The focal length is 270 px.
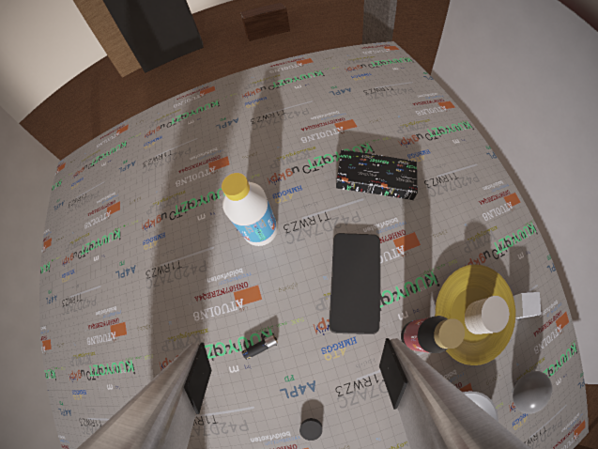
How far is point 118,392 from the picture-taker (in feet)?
1.038

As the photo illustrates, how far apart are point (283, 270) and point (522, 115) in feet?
2.216

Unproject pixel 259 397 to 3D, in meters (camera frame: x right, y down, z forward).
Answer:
(-0.053, 0.236, 0.310)

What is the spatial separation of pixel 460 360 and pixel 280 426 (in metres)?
0.263

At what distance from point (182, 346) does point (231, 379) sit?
0.090m

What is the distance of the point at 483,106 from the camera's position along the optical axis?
59.4 cm

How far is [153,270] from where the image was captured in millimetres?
399

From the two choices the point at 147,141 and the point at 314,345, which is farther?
the point at 147,141

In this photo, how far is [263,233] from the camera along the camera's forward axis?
36.5cm

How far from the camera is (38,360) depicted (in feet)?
1.062

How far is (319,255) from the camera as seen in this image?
38.5 cm

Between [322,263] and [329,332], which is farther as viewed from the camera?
[322,263]

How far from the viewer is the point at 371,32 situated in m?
1.318

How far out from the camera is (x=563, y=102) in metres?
0.328

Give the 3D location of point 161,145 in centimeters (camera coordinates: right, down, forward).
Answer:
(-29.6, -17.5, 51.4)

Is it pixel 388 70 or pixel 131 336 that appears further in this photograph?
pixel 388 70

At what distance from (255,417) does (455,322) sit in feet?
0.930
